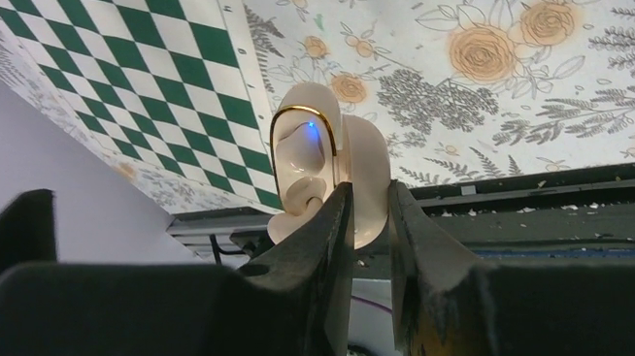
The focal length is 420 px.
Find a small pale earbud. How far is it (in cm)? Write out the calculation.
Position in the image: (299, 150)
Endpoints: (294, 130), (303, 173)
Apparent size = √((303 - 294)² + (173 - 130)²) = 44 px
Real size ≈ 1.5 cm
Distance = focal length · real size / apparent size = 420 · 1.5 / 44 = 14.3 cm
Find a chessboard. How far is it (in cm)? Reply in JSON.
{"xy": [119, 26], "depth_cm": 36.5}
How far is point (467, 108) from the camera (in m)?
0.286
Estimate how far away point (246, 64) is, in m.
0.339
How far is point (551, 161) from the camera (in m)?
0.294
